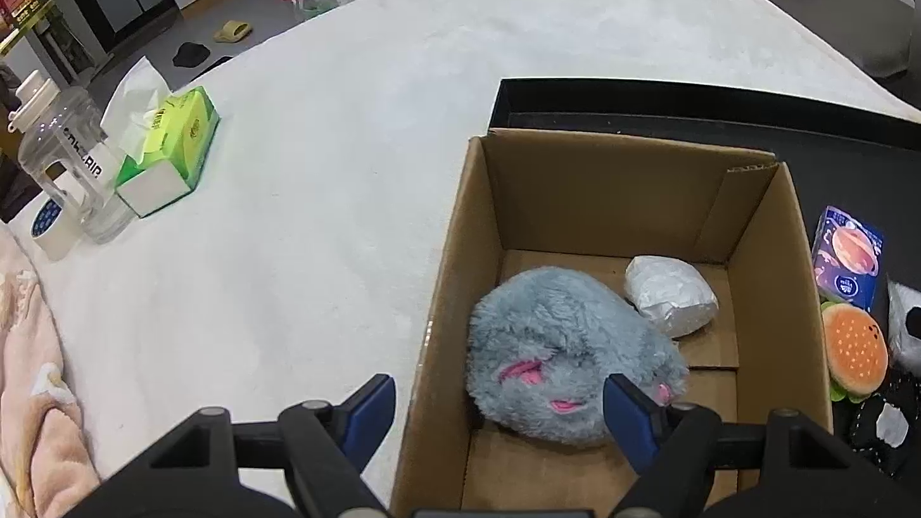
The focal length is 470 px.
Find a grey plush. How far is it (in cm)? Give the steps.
Position in the image: (557, 318)
Edge pixels: (478, 405), (637, 312)
Size in pixels = sqrt((637 - 478)^2 + (405 - 312)^2) = 184 px
True size ≈ 8.0 cm
Depth = focal length * true size / size in pixels = 470 * 8.0 / 184 = 20.4 cm
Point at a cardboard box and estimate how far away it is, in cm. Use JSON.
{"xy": [539, 197], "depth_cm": 24.7}
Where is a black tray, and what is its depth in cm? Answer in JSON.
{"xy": [892, 172], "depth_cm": 29.2}
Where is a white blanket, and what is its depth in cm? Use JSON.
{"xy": [279, 286], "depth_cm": 31.8}
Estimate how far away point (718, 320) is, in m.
0.247
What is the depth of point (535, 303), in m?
0.195
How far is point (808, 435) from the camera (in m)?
0.076
